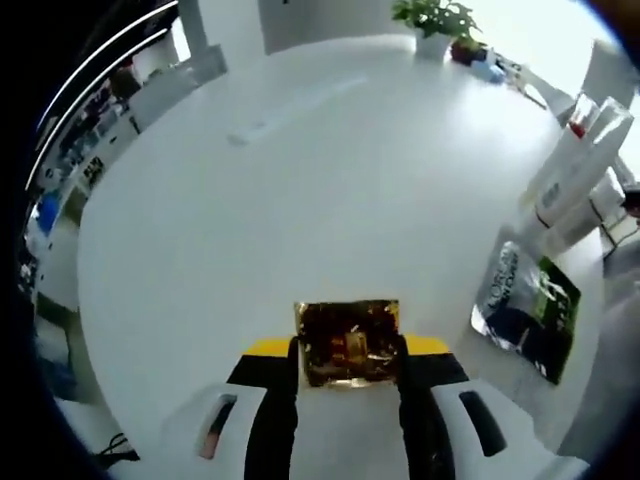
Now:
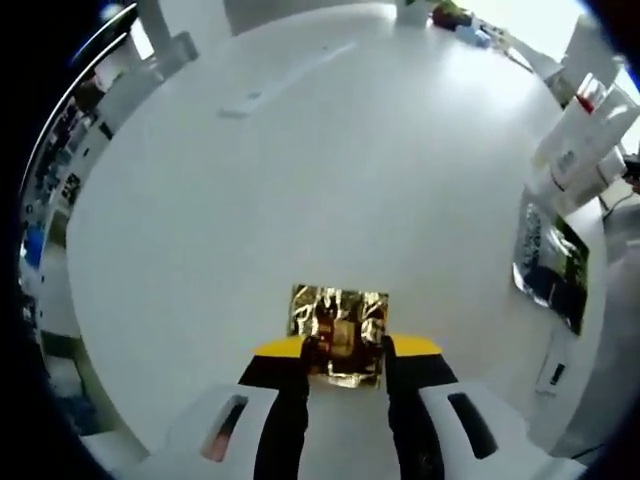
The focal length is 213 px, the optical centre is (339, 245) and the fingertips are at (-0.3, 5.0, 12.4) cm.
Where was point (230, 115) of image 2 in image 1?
[239, 141]
